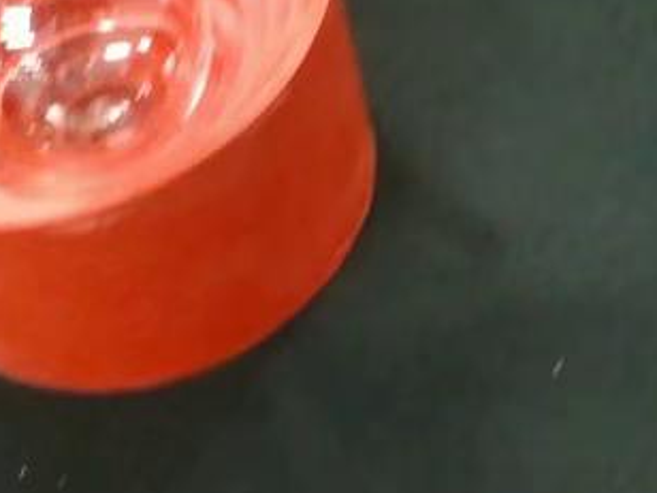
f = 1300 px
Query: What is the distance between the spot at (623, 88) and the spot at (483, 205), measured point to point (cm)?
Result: ~3.6 cm
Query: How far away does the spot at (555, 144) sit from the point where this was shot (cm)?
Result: ~24.1 cm
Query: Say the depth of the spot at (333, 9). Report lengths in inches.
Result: ~8.0 in
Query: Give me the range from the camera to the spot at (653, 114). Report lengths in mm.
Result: ~241 mm
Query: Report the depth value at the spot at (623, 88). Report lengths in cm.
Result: ~24.6 cm
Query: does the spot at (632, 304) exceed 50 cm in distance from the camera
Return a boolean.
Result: false
